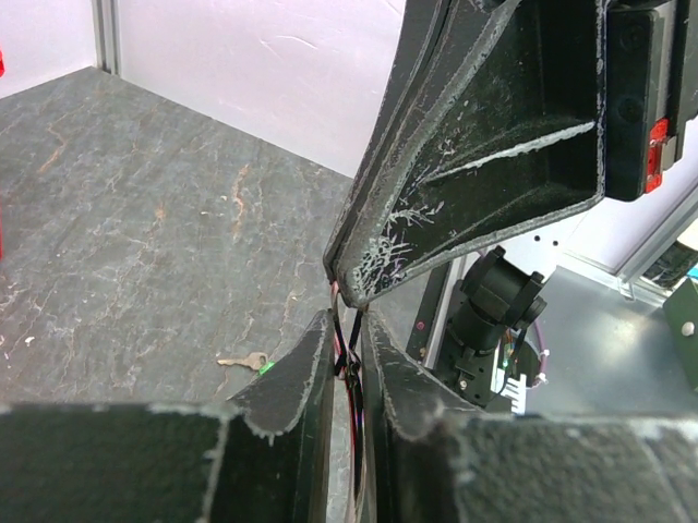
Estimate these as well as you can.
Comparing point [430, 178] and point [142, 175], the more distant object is point [142, 175].
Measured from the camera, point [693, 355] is 68 centimetres away.
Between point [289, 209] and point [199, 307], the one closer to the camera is point [199, 307].
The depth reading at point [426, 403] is 8 centimetres.
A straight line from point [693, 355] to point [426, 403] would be 79 centimetres long.
